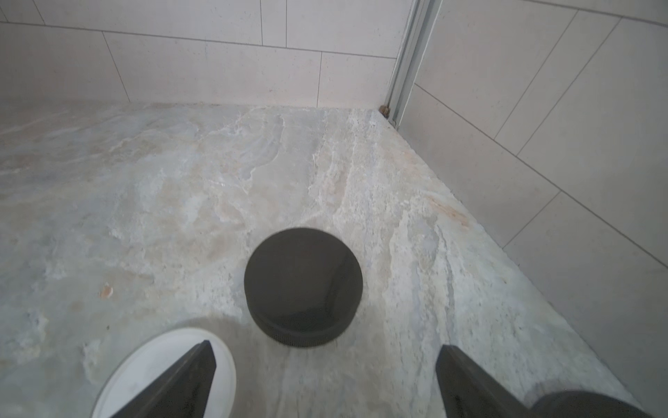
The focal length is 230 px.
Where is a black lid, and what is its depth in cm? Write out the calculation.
Location: (302, 277)
Edges: (303, 227), (303, 346)
Span in the image = 346 - 227 = 119 px
Physical span ~ 8.5 cm
Distance from the camera = focal length * physical span / span in the image = 230 * 8.5 / 119 = 16.4 cm
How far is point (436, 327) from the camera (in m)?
0.173
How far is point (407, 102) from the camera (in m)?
0.462
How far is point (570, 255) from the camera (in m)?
0.239
